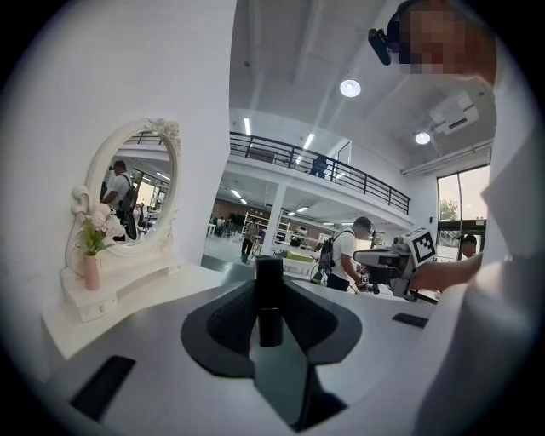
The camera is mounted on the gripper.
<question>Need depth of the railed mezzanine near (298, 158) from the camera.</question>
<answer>334 cm.</answer>
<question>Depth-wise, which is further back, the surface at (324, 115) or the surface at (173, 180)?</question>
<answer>The surface at (324, 115).</answer>
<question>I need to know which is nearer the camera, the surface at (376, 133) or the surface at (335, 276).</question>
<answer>The surface at (335, 276).</answer>
